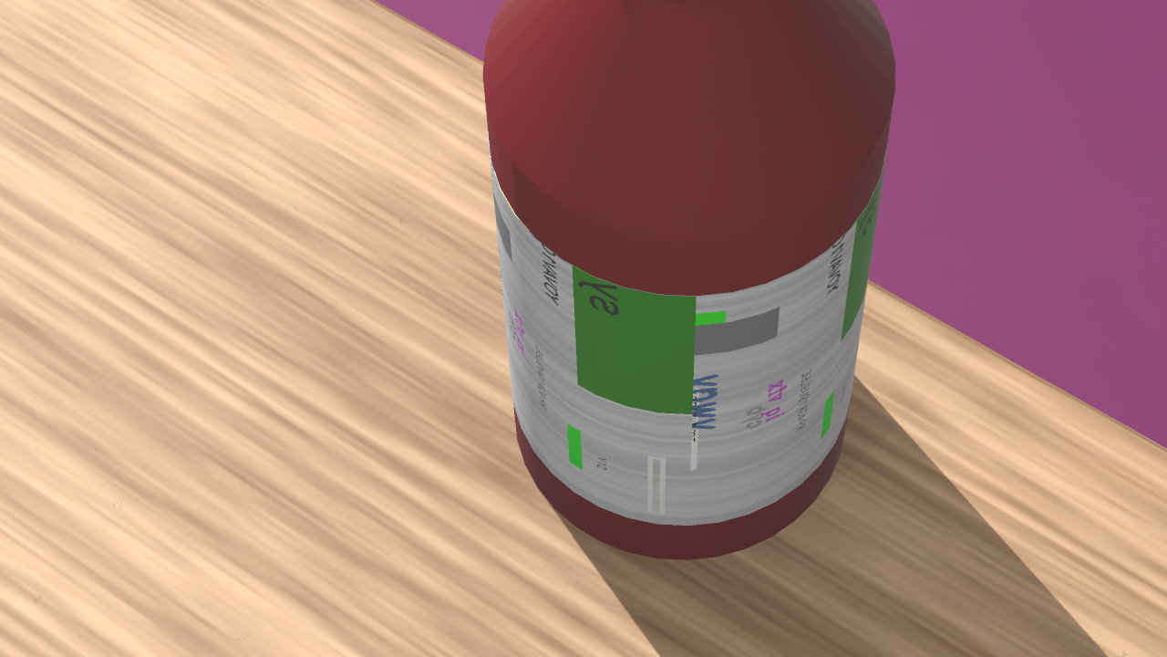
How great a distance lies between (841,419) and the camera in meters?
0.47

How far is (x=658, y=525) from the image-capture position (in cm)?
46.2

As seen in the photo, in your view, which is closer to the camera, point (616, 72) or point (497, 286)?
point (616, 72)

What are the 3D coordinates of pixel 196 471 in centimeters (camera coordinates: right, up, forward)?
(-7.6, -2.8, 48.6)

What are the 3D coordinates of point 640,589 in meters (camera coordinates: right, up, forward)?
(0.011, -0.050, 0.471)

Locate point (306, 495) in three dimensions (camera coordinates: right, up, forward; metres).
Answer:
(-0.054, -0.032, 0.483)

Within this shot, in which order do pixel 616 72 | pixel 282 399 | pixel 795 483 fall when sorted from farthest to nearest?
pixel 282 399 > pixel 795 483 > pixel 616 72

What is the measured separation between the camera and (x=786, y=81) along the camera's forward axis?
0.37 m

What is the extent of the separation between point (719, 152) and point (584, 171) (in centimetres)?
2.1

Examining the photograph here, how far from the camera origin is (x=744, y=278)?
38.9 centimetres

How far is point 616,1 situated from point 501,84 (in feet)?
0.10

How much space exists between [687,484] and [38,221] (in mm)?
159

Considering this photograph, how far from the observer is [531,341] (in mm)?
431

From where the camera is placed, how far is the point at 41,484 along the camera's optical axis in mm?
485

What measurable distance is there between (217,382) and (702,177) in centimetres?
15.7

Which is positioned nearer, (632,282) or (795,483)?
(632,282)

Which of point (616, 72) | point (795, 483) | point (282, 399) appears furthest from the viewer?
point (282, 399)

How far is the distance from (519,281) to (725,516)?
7.0 cm

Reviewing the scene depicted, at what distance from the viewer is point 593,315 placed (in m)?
0.40

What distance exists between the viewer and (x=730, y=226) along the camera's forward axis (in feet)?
1.24

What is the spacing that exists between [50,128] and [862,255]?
0.658 feet

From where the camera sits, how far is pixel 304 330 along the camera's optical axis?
1.647 ft

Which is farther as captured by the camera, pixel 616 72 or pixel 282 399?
pixel 282 399
